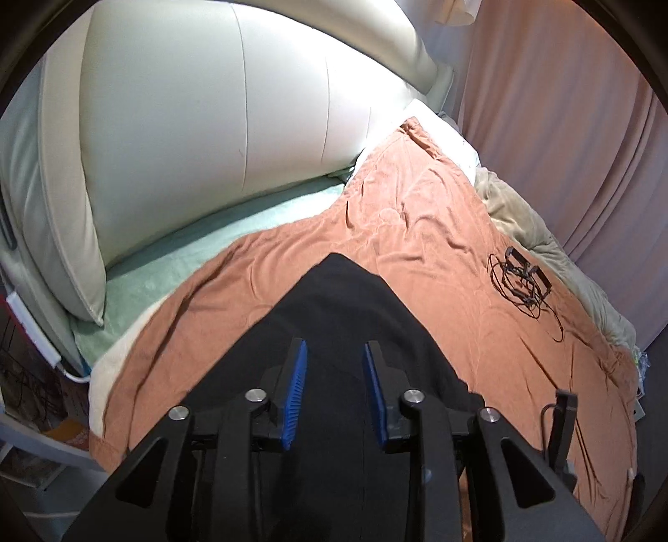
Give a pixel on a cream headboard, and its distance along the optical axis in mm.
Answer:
(208, 124), 261 mm

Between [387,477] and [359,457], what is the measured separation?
0.032 metres

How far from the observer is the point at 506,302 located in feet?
1.867

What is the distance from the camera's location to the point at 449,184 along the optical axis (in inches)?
25.77

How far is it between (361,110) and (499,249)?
1.906 feet

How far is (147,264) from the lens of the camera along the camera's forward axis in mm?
308

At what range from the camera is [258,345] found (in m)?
0.231

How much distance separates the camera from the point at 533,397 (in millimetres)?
362

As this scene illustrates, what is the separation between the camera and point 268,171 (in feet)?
1.402

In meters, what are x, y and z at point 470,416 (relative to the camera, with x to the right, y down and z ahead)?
(0.046, 0.044, 0.067)

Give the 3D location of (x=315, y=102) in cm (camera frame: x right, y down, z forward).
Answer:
(-3.2, -34.5, 40.8)

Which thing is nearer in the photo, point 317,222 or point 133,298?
point 133,298

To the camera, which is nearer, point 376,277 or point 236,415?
point 236,415

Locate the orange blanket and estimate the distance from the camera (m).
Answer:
[437,233], 0.584 m

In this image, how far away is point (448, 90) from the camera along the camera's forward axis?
1079mm

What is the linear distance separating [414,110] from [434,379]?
3.038 feet

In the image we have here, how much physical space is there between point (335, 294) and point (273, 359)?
0.120 m

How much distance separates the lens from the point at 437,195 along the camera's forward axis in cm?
62.3

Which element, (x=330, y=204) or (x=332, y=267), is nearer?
(x=332, y=267)

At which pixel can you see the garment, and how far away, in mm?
(346,317), 293 mm
